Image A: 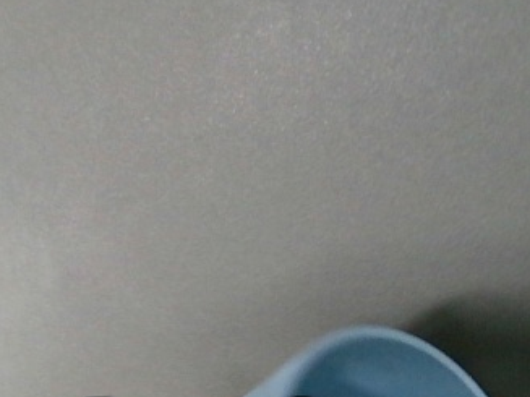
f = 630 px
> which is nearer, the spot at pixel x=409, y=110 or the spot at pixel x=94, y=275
the spot at pixel x=409, y=110
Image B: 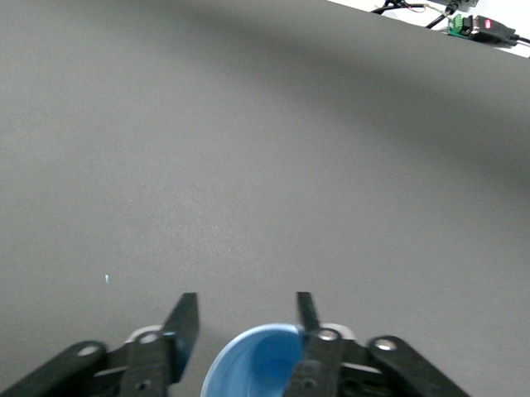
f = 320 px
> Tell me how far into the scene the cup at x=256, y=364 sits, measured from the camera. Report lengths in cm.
19.6 cm
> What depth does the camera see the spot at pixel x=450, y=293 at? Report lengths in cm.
27.9 cm
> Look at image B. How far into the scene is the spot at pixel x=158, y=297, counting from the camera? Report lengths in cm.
28.3 cm
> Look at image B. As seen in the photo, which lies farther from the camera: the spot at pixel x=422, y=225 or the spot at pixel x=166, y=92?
the spot at pixel x=166, y=92
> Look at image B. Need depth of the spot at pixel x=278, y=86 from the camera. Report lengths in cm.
39.8 cm
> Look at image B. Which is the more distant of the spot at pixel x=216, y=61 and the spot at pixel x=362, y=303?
the spot at pixel x=216, y=61
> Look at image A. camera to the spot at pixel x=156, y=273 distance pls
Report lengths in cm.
24.0 cm
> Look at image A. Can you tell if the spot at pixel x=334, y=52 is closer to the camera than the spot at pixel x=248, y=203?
yes
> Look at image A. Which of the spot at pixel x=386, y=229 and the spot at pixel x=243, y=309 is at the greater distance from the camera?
the spot at pixel x=243, y=309
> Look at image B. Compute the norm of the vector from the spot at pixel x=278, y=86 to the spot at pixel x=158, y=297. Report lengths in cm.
27.9 cm
